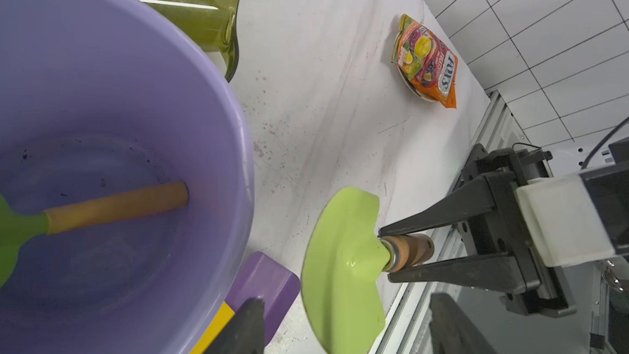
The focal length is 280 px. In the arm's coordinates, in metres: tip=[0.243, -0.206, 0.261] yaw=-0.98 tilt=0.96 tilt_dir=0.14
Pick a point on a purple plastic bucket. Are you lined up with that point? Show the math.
Purple plastic bucket: at (81, 104)
Going straight down, the gripper lands at: (310, 299)
Gap right in the picture ≈ -0.127 m
Gap up in the picture ≈ 0.121 m
Picture right, in the arm's axes = (cos(yaw), sin(yaw)) = (cos(-0.98), sin(-0.98)) = (0.557, -0.830)
Picture up, in the arm's axes = (-sin(yaw), cos(yaw)) = (0.830, 0.557)
Move = gap right * picture right + gap up * picture up = -0.127 * (0.557, -0.830) + 0.121 * (0.830, 0.557) = (0.030, 0.173) m
Target = tip + move = (0.243, -0.206) + (0.030, 0.173) = (0.273, -0.033) m
Distance to move = sqrt(0.030^2 + 0.173^2) = 0.176 m
Lined up (within 0.02 m)? 0.176 >= 0.02, so no
